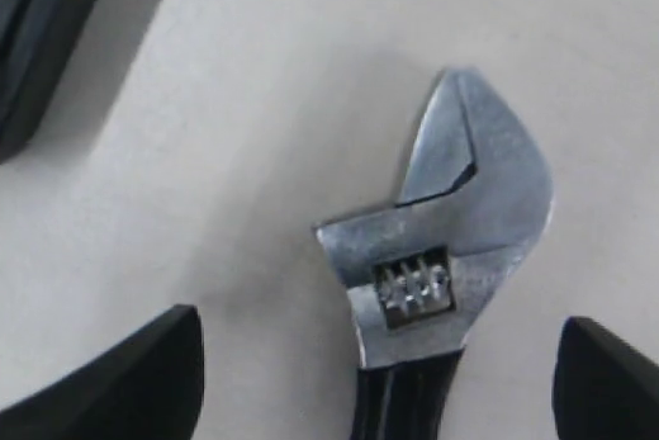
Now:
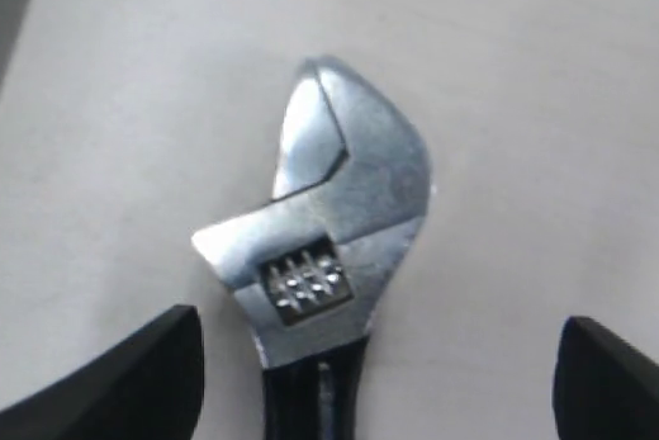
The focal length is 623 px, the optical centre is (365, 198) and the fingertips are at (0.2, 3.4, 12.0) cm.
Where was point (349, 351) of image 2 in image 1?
[444, 362]
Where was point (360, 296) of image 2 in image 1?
[462, 309]
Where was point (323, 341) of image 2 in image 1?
[422, 349]
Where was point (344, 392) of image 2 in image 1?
[431, 401]
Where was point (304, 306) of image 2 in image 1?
[410, 311]
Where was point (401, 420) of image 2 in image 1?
[480, 433]
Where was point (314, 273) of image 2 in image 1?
[425, 280]
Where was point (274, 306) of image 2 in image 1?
[382, 307]
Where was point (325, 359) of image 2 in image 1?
[420, 367]
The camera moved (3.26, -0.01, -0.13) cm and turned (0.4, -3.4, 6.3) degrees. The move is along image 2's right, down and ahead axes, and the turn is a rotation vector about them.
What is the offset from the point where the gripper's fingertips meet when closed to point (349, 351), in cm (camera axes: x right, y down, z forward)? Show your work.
Match in image 1: (444, 362)
Lens distortion: small
Corrected for the turn = (444, 362) rotated by (-0.4, 3.4, -6.3) degrees = (500, 357)
Parallax in x = 500 - 349 = 151 px
Pixels from centre = 500 - 365 = 135 px
Depth = (focal length × move right - pixels from centre × move ahead) / parallax = (623 × 3.26 - 135 × (-0.13)) / 151 = (2030.98 - (-17.55)) / 151 = 2048.53 / 151 = 13.6 cm
Right of the camera = (x - centre x) × depth / focal length = (349 - 365) × 13.6 / 623 = -0.3 cm
Down from the camera = (y - centre y) × depth / focal length = (351 - 198) × 13.6 / 623 = 3.3 cm
Offset = (right, down, depth) - fingertips = (-0.3, 3.3, 13.6) - (0.2, 3.4, 12.0) = (-0.5, -0.1, 1.6) cm
Would closing now pinch that exact spot? no
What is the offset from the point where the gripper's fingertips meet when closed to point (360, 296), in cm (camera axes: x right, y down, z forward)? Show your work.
Match in image 1: (462, 309)
Lens distortion: small
Corrected for the turn = (462, 309) rotated by (-0.4, 3.4, -6.3) degrees = (512, 301)
Parallax in x = 512 - 360 = 152 px
Pixels from centre = 512 - 365 = 147 px
Depth = (focal length × move right - pixels from centre × move ahead) / parallax = (623 × 3.26 - 147 × (-0.13)) / 152 = (2030.98 - (-19.11)) / 152 = 2050.09 / 152 = 13.5 cm
Right of the camera = (x - centre x) × depth / focal length = (360 - 365) × 13.5 / 623 = -0.1 cm
Down from the camera = (y - centre y) × depth / focal length = (296 - 198) × 13.5 / 623 = 2.1 cm
Offset = (right, down, depth) - fingertips = (-0.1, 2.1, 13.5) - (0.2, 3.4, 12.0) = (-0.3, -1.3, 1.5) cm
Would closing now pinch that exact spot? no
